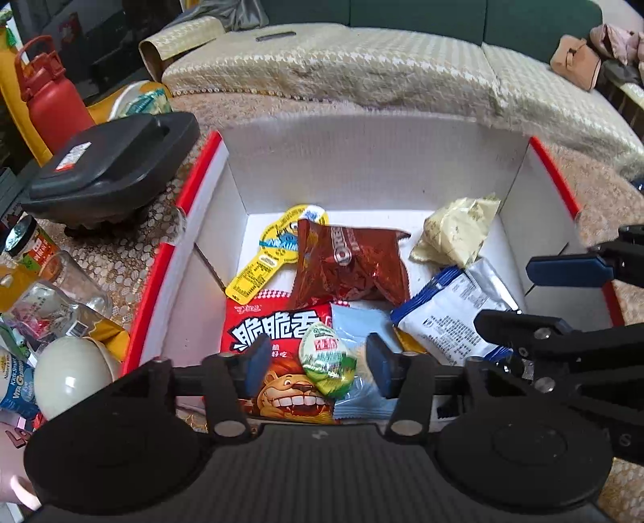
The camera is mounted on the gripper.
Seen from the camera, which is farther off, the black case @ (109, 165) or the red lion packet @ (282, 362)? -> I think the black case.
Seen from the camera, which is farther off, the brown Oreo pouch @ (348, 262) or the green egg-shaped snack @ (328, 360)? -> I think the brown Oreo pouch.
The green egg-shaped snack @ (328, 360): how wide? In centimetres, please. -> 3.1 cm, roughly.
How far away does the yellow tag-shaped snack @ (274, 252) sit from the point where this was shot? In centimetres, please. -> It's roughly 26.1 cm from the lens.
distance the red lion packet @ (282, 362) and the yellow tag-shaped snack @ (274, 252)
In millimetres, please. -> approx 105 mm
